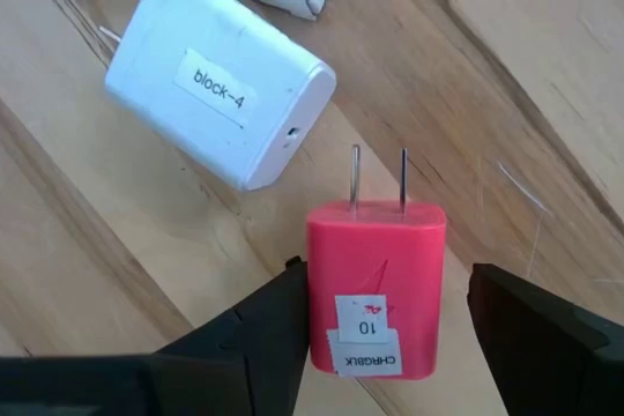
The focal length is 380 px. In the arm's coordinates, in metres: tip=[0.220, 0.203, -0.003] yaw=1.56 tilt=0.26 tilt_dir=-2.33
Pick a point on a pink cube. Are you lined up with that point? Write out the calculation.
Pink cube: pixel (377, 288)
Going straight down, the gripper lands at: (395, 273)
Gap right in the image ≈ -0.002 m
Gap up in the image ≈ 0.004 m
Image right, in the arm's axes = (cos(yaw), sin(yaw)) = (cos(1.56), sin(1.56)) = (0.011, 1.000)
Image up, in the arm's axes = (-sin(yaw), cos(yaw)) = (-1.000, 0.011)
Move = gap right × image right + gap up × image up = -0.002 × (0.011, 1.000) + 0.004 × (-1.000, 0.011) = (-0.004, -0.002) m
Target = tip + move = (0.220, 0.203) + (-0.004, -0.002) = (0.216, 0.201) m
Distance to move = √((-0.004)² + (-0.002)²) = 0.004 m
Lined up (within 0.02 m)? 0.004 < 0.02, so yes
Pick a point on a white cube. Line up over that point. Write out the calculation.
White cube: pixel (221, 98)
Going straight down, the gripper lands at: (395, 273)
Gap right in the image ≈ -0.039 m
Gap up in the image ≈ 0.047 m
Image right, in the arm's axes = (cos(yaw), sin(yaw)) = (cos(1.56), sin(1.56)) = (0.011, 1.000)
Image up, in the arm's axes = (-sin(yaw), cos(yaw)) = (-1.000, 0.011)
Move = gap right × image right + gap up × image up = -0.039 × (0.011, 1.000) + 0.047 × (-1.000, 0.011) = (-0.047, -0.038) m
Target = tip + move = (0.220, 0.203) + (-0.047, -0.038) = (0.173, 0.165) m
Distance to move = √((-0.047)² + (-0.038)²) = 0.060 m
Lined up before the move (within 0.02 m)? 0.060 ≥ 0.02, so no
